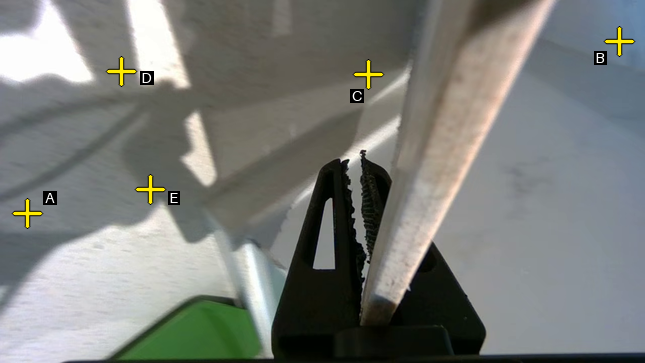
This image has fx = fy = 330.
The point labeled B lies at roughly 485 mm from the camera.
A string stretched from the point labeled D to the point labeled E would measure 88 mm.
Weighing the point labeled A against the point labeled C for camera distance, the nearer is the point labeled A.
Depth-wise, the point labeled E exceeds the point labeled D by 57 mm.
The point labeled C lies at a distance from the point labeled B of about 436 mm.
